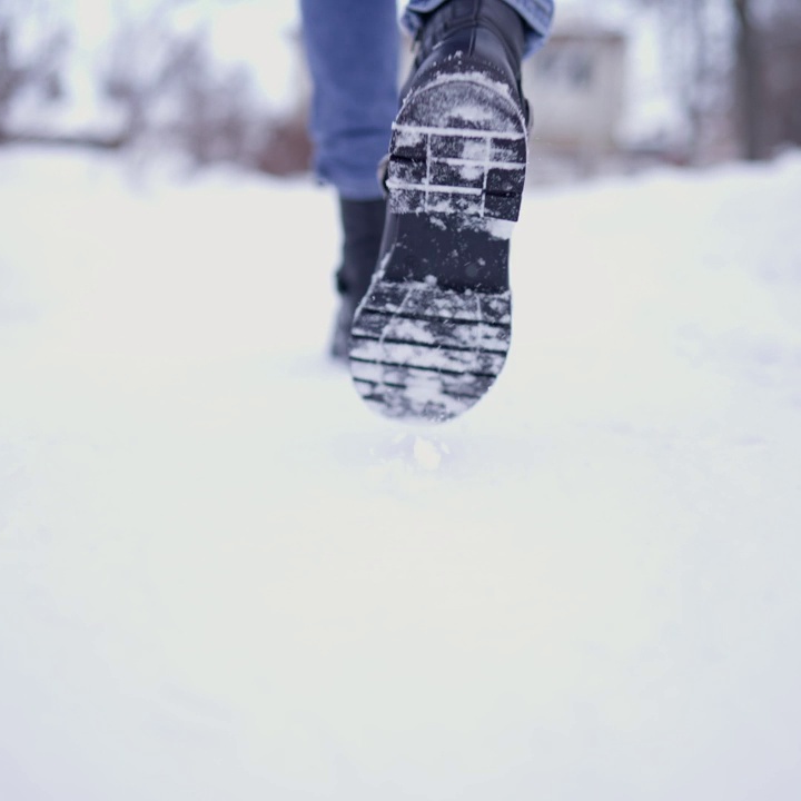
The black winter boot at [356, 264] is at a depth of 1027 millimetres.
